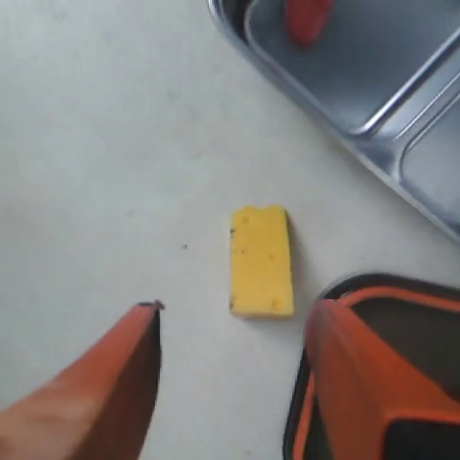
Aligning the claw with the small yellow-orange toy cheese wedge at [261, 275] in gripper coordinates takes 12 millimetres to the right and 50 millimetres down.
